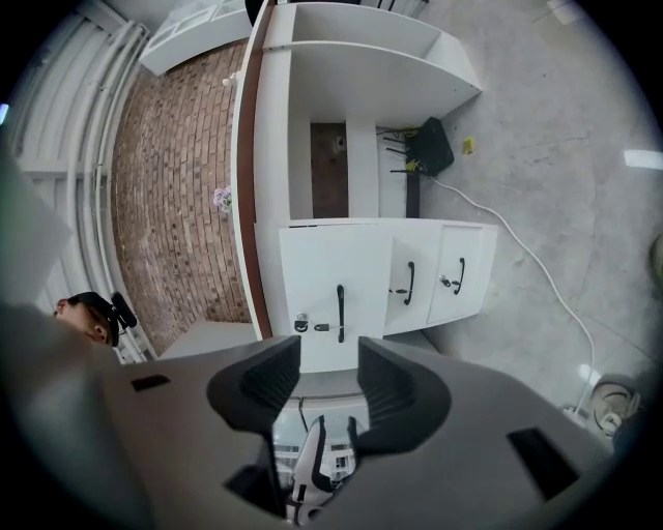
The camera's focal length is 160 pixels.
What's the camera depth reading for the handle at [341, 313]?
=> It's 243 millimetres away.
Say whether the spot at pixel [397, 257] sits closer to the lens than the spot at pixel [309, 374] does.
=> yes
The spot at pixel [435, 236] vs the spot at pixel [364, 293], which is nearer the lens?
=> That would be the spot at pixel [364, 293].
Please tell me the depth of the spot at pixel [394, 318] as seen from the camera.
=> Looks like 387 millimetres.
